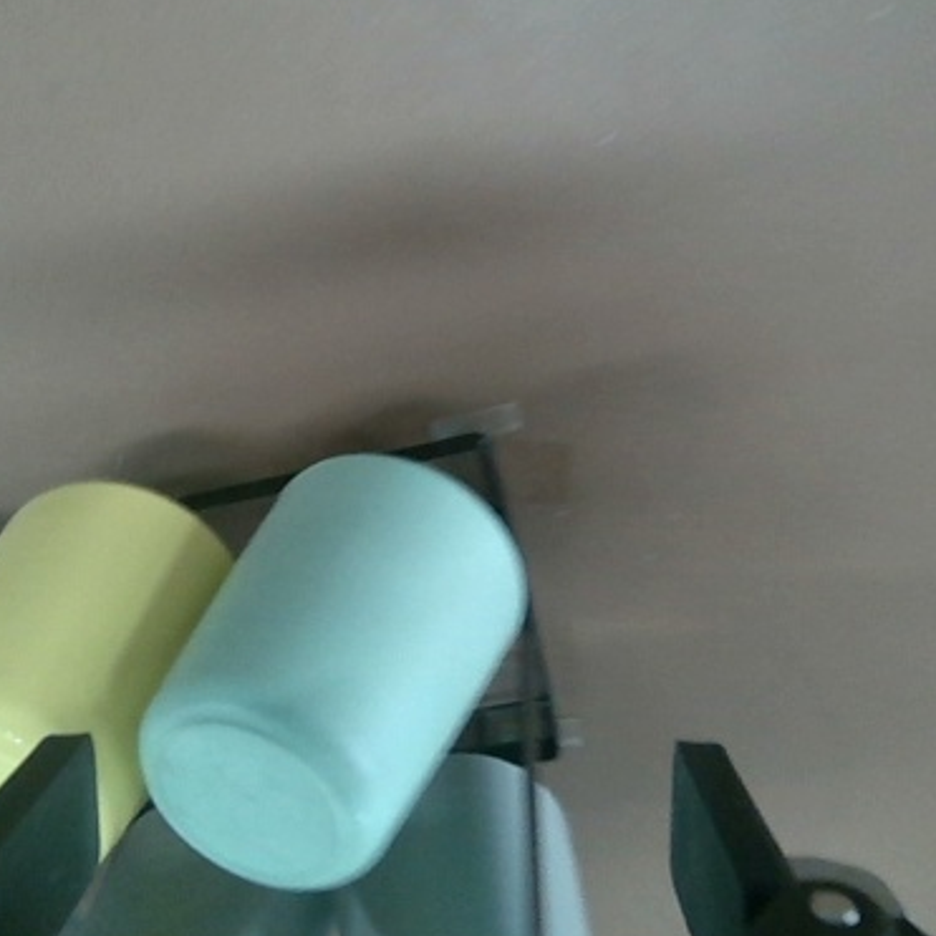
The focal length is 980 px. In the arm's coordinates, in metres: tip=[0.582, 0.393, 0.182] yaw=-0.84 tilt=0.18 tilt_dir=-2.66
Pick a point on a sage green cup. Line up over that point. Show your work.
Sage green cup: at (339, 672)
Where the gripper would land: (419, 591)
Gap right in the picture ~ -0.015 m
Gap up in the picture ~ -0.006 m
Picture right, in the arm's axes = (cos(yaw), sin(yaw)) = (cos(-0.84), sin(-0.84)) = (0.667, -0.745)
Picture up, in the arm's axes = (-sin(yaw), cos(yaw)) = (0.745, 0.667)
Move = gap right * picture right + gap up * picture up = -0.015 * (0.667, -0.745) + (-0.006) * (0.745, 0.667) = (-0.014, 0.007) m
Goal = tip + move = (0.582, 0.393) + (-0.014, 0.007) = (0.568, 0.400) m
Distance to move = sqrt((-0.014)**2 + 0.007**2) = 0.016 m
Lined up to begin with (within 0.02 m)? 0.016 < 0.02, so yes
